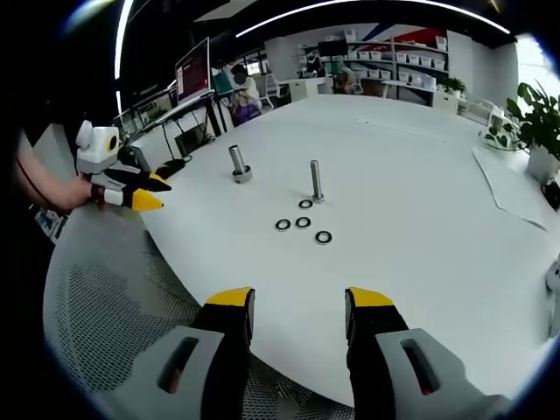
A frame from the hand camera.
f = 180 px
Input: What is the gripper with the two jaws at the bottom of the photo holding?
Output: Nothing
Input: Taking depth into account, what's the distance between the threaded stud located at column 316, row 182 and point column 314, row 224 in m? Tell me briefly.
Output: Roughly 0.055 m in a straight line.
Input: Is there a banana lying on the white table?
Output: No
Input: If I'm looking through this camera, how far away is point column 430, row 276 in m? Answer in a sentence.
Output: Its depth is about 0.143 m.
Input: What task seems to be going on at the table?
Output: Grippers seem to be getting ready to handle or assemble bolts and washers.
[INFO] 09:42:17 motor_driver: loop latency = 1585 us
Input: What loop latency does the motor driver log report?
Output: 1585 us
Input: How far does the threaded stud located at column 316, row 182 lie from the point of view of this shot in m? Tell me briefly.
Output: 0.239 m from the camera.
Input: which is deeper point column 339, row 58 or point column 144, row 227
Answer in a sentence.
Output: Point column 339, row 58 sits farther back.
